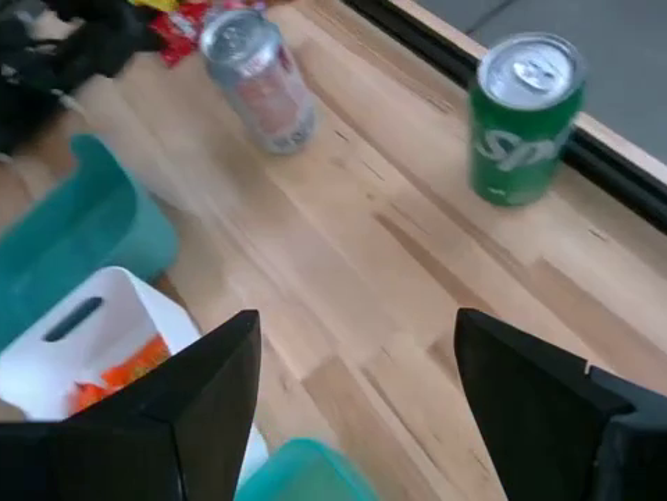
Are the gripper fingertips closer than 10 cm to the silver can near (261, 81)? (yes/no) no
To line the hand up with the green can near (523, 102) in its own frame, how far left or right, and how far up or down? right 10.2 cm; up 4.5 cm
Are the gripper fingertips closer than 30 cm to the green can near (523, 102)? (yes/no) yes
